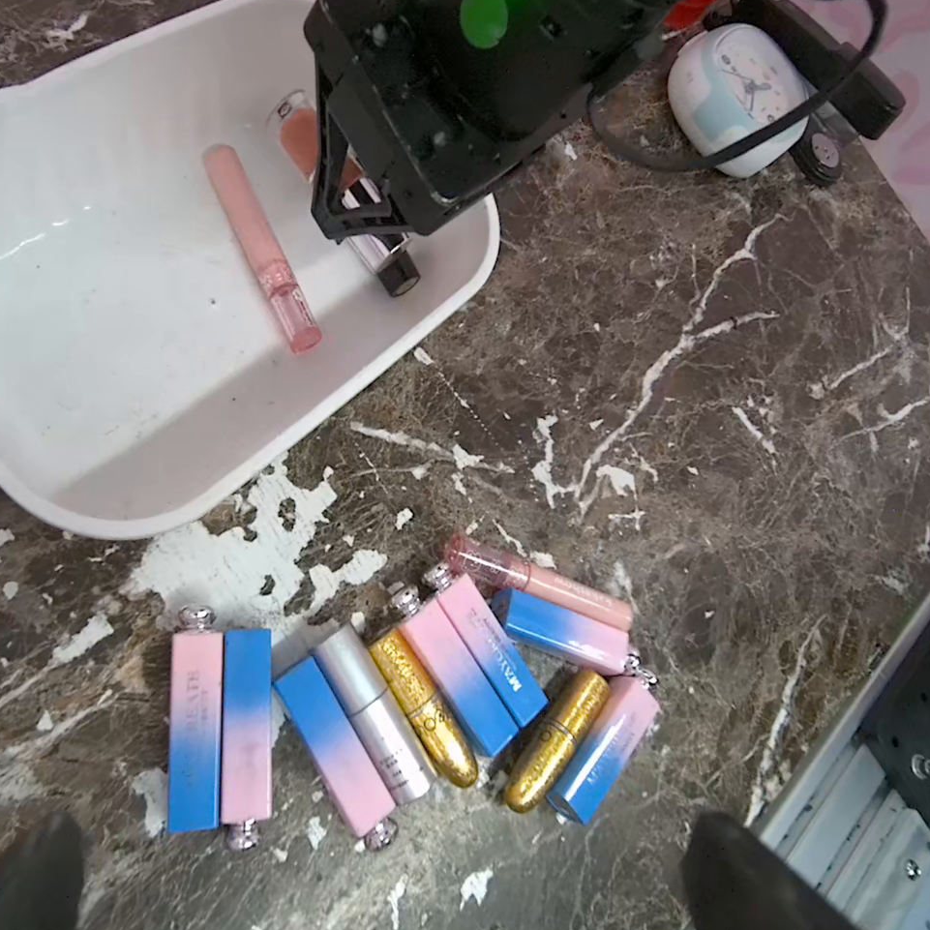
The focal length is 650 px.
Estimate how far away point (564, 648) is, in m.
0.320
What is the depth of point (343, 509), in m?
0.319
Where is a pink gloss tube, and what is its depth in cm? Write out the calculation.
Position in the image: (228, 177)
Opposite edges: (213, 146), (309, 350)
Size in pixels = √((309 - 213)² + (350 - 146)²) = 225 px
Physical size ≈ 10.7 cm
Depth = focal length · physical size / size in pixels = 650 · 10.7 / 225 = 30.9 cm
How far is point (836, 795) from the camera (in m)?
0.371
